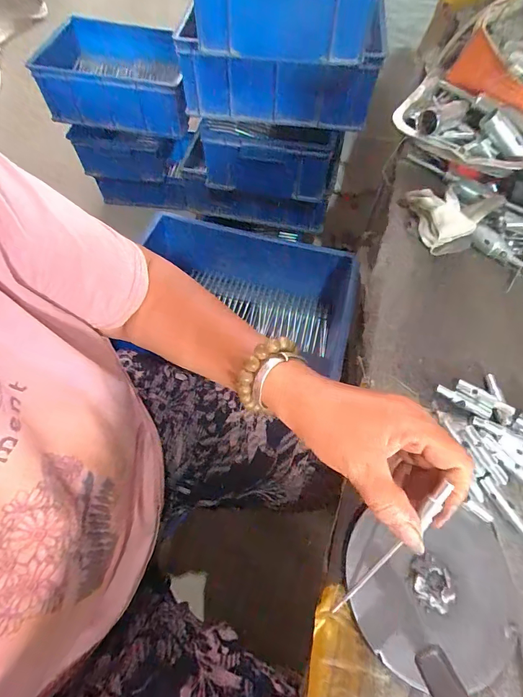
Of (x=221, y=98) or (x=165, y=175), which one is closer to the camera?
(x=221, y=98)

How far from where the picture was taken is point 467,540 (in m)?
0.30

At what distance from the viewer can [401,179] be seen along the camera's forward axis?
0.53 metres

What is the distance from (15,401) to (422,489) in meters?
0.29

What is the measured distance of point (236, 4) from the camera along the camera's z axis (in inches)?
22.08

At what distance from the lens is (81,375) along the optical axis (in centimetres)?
29.5

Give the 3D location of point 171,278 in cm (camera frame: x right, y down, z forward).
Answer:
(-8.7, -6.7, 35.5)

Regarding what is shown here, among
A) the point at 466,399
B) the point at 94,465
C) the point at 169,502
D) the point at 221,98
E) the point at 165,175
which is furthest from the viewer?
the point at 165,175

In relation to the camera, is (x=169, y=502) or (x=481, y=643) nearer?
(x=481, y=643)

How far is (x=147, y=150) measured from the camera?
3.467 feet

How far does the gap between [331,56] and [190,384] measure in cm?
58.6

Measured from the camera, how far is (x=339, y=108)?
2.384 feet

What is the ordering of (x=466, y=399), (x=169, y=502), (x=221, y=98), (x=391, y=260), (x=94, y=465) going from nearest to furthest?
(x=94, y=465) < (x=466, y=399) < (x=391, y=260) < (x=169, y=502) < (x=221, y=98)

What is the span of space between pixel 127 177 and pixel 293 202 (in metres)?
0.57

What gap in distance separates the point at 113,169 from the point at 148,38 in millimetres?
351

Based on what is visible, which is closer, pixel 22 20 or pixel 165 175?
pixel 165 175

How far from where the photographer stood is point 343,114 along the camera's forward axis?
737mm

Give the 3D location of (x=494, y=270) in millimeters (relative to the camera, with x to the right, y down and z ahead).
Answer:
(283, -95, 451)

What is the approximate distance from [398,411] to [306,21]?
2.089 feet

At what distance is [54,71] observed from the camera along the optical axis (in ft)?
2.97

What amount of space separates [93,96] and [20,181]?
3.118 ft

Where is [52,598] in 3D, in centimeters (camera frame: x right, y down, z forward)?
(-14.5, 17.4, 25.8)

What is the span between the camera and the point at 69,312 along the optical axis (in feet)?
0.98
